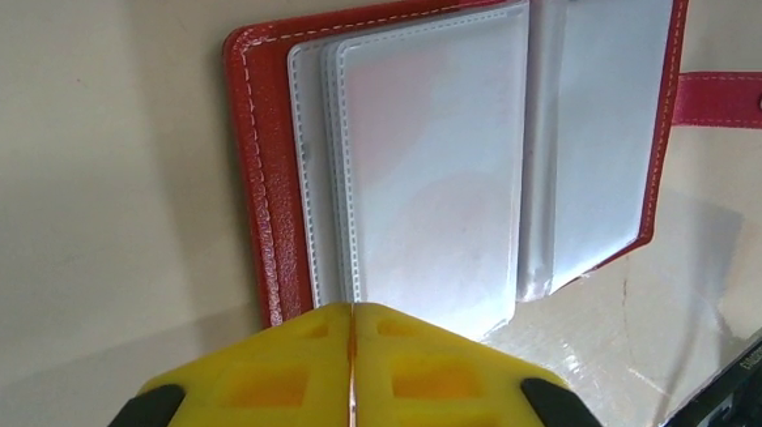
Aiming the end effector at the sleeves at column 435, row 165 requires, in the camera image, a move up.
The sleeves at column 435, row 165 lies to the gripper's right.
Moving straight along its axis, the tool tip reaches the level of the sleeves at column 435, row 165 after 3.7 cm.
